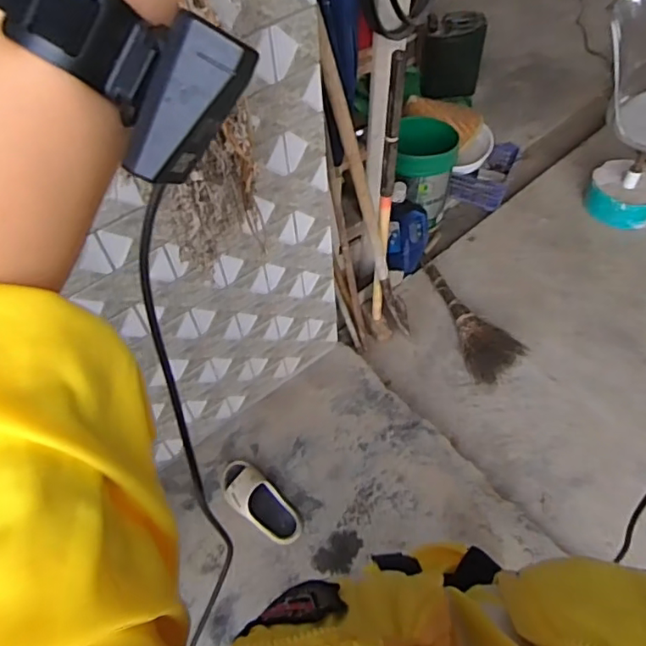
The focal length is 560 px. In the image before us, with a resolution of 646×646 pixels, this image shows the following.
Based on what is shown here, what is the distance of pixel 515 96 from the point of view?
8.445 feet

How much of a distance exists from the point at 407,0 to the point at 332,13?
0.247 m

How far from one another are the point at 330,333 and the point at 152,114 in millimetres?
1465

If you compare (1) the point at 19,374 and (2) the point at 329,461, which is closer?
(1) the point at 19,374

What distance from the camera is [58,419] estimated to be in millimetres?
222

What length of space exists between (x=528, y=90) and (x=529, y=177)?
1.484 ft

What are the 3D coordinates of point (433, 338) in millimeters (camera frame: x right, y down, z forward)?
(378, 54, 1919)

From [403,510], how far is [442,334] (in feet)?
2.170

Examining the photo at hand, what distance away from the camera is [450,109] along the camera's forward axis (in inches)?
87.48

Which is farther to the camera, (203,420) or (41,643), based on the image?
(203,420)

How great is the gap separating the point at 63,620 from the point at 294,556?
4.333ft

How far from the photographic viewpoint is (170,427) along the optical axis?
143.6 cm

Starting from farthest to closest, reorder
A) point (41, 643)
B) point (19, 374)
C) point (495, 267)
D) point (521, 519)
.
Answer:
point (495, 267)
point (521, 519)
point (19, 374)
point (41, 643)

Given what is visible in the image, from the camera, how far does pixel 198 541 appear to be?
4.679 feet

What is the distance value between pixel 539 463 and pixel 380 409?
0.480 metres

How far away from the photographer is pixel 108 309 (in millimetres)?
1078

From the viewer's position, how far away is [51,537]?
0.646 feet

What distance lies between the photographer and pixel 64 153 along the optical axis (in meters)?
0.229

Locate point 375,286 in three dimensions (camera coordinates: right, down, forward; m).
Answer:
(0.165, -0.117, 1.775)

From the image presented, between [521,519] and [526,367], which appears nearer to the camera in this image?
[521,519]

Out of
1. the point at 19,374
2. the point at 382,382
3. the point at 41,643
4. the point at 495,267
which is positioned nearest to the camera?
the point at 41,643

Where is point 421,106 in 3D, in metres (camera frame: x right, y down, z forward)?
(0.388, -0.850, 2.205)

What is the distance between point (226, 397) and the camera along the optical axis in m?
1.532
